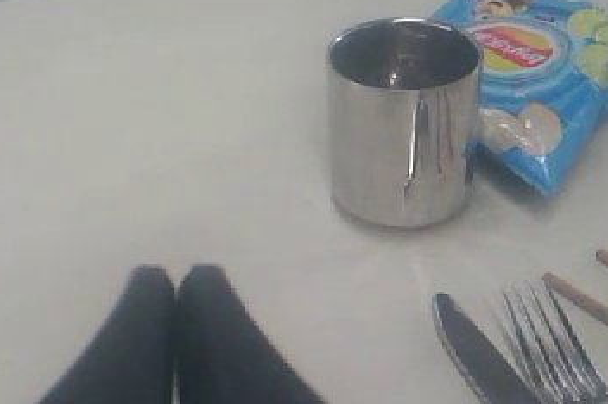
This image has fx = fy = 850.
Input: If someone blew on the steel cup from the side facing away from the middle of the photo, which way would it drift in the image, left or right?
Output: left
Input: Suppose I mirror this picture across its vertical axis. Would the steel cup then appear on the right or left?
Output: left
